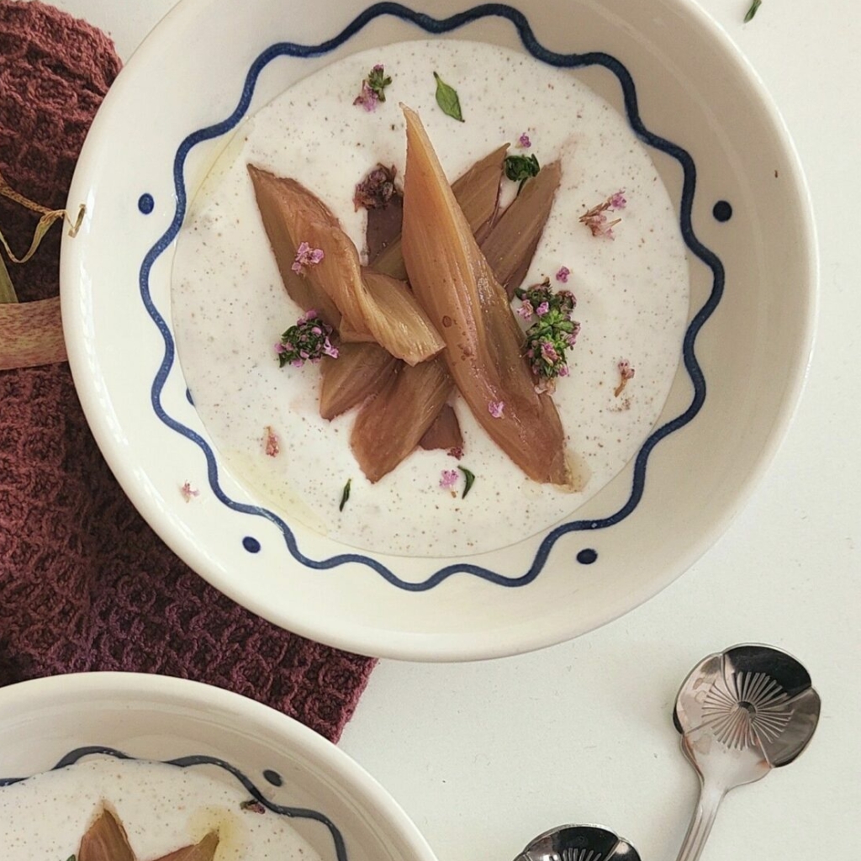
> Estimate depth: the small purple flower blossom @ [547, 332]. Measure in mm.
About 431 mm.
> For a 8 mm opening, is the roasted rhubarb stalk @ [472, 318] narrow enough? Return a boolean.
false
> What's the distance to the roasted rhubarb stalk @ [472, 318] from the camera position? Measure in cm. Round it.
That's 43 cm.
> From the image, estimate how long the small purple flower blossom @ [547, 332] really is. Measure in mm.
I'd say 28 mm.
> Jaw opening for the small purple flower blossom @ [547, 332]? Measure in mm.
Around 13 mm across.
